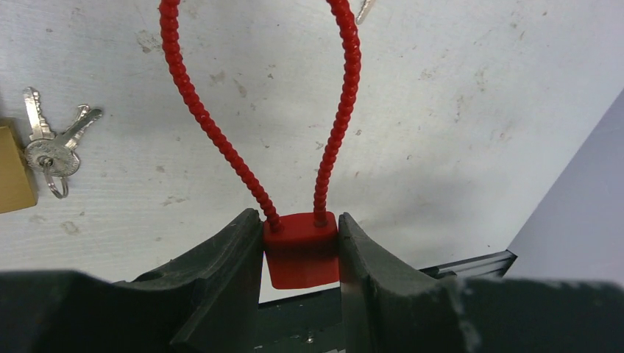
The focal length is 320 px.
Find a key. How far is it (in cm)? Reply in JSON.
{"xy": [42, 132], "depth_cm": 15.8}
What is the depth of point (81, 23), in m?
0.14
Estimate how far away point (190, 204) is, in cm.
22.3
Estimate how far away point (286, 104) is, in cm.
21.8
